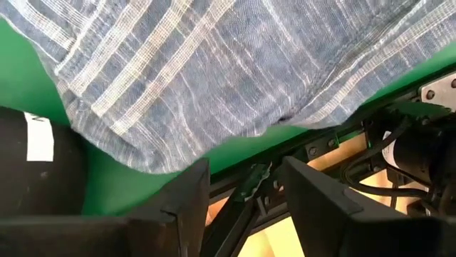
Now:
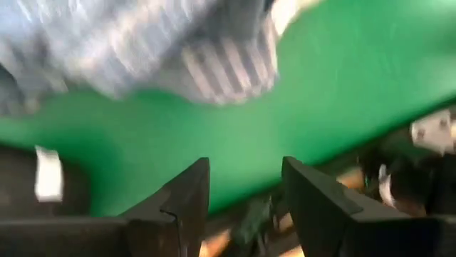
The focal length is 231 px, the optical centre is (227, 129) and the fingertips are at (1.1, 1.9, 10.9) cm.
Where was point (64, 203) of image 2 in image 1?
[55, 163]
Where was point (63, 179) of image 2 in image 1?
[53, 140]
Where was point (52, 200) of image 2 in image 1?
[42, 160]
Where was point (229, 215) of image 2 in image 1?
[232, 178]
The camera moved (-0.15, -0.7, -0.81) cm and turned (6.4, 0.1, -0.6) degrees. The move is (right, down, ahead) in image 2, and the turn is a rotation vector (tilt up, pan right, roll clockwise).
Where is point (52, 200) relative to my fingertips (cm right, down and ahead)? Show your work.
Same point in image 1: (42, 160)
Lens distortion: small
Without the rotation = (42, 160) rotated by (-6.4, -0.1, 0.6) degrees = (37, 185)
Parallax in x = 37 - 52 = -15 px
Pixels from centre = 37 - 227 = -190 px
Depth = (focal length * move right - pixels from centre * move ahead) / parallax = (231 * (-0.15) - (-190) * (-0.81)) / (-15) = (-34.65 - 153.9) / (-15) = -188.55 / (-15) = 12.6 cm
Right of the camera ≈ -9.7 cm
Down from the camera ≈ 4.0 cm
From the fingertips = (right, down, depth) - fingertips = (-9.7, 4.0, 12.6) - (1.1, 1.9, 10.9) = (-10.8, 2.1, 1.7) cm
Would closing now pinch that exact spot? no
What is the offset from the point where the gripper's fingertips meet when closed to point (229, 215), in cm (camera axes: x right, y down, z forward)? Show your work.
Same point in image 1: (232, 178)
Lens distortion: small
Without the rotation = (232, 178) rotated by (-6.4, -0.1, 0.6) degrees = (231, 206)
Parallax in y = 206 - 215 = -9 px, too small to triangulate
Depth by eye ≈ 21.9 cm
Right of the camera = (x - centre x) * depth / focal length = (229 - 227) * 21.9 / 231 = 0.2 cm
Down from the camera = (y - centre y) * depth / focal length = (215 - 129) * 21.9 / 231 = 8.2 cm
From the fingertips = (right, down, depth) - fingertips = (0.2, 8.2, 21.9) - (1.1, 1.9, 10.9) = (-0.9, 6.3, 11.0) cm
Would closing now pinch that exact spot? no
